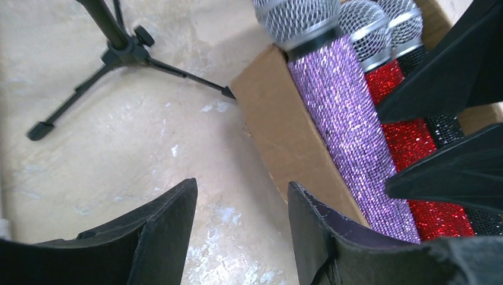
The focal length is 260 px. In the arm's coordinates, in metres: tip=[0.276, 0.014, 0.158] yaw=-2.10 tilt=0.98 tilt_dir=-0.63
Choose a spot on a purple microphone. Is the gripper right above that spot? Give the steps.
Purple microphone: pixel (299, 22)
Where the gripper would land: (228, 182)
Gap right in the image ≈ 0.029 m
Gap up in the image ≈ 0.090 m
Image right, in the arm's axes = (cos(yaw), sin(yaw)) = (cos(-2.10), sin(-2.10)) = (-0.505, -0.863)
Image up, in the arm's axes = (-sin(yaw), cos(yaw)) = (0.863, -0.505)
Move = gap right × image right + gap up × image up = 0.029 × (-0.505, -0.863) + 0.090 × (0.863, -0.505) = (0.063, -0.070) m
Goal = tip + move = (0.276, 0.014) + (0.063, -0.070) = (0.339, -0.056) m
Length of the move = √(0.063² + (-0.070)²) = 0.094 m
Lined up (within 0.02 m)? 0.094 ≥ 0.02, so no
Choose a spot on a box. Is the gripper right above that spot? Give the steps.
Box: pixel (289, 142)
Where the gripper would land: (228, 182)
Gap right in the image ≈ 0.036 m
Gap up in the image ≈ 0.029 m
Image right, in the arm's axes = (cos(yaw), sin(yaw)) = (cos(-2.10), sin(-2.10)) = (-0.505, -0.863)
Image up, in the arm's axes = (-sin(yaw), cos(yaw)) = (0.863, -0.505)
Move = gap right × image right + gap up × image up = 0.036 × (-0.505, -0.863) + 0.029 × (0.863, -0.505) = (0.007, -0.046) m
Goal = tip + move = (0.276, 0.014) + (0.007, -0.046) = (0.283, -0.032) m
Length of the move = √(0.007² + (-0.046)²) = 0.047 m
Lined up (within 0.02 m)? 0.047 ≥ 0.02, so no
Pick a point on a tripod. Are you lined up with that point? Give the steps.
Tripod: pixel (126, 53)
Where the gripper would land: (228, 182)
Gap right in the image ≈ -0.100 m
Gap up in the image ≈ 0.119 m
Image right, in the arm's axes = (cos(yaw), sin(yaw)) = (cos(-2.10), sin(-2.10)) = (-0.505, -0.863)
Image up, in the arm's axes = (-sin(yaw), cos(yaw)) = (0.863, -0.505)
Move = gap right × image right + gap up × image up = -0.100 × (-0.505, -0.863) + 0.119 × (0.863, -0.505) = (0.153, 0.026) m
Goal = tip + move = (0.276, 0.014) + (0.153, 0.026) = (0.429, 0.040) m
Length of the move = √(0.153² + 0.026²) = 0.155 m
Lined up (within 0.02 m)? 0.155 ≥ 0.02, so no
